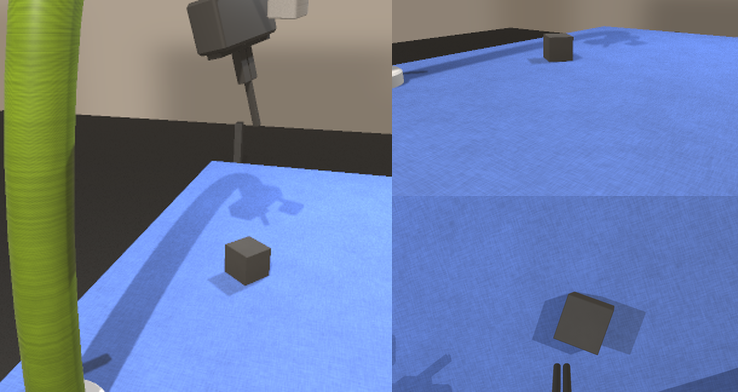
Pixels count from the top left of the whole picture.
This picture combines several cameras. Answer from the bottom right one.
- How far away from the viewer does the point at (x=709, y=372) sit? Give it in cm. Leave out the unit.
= 34.3
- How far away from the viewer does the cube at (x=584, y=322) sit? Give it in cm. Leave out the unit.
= 31.3
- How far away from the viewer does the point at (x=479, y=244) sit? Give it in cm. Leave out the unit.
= 37.8
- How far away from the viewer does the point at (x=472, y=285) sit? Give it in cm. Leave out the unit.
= 38.3
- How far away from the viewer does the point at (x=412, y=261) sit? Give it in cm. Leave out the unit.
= 39.5
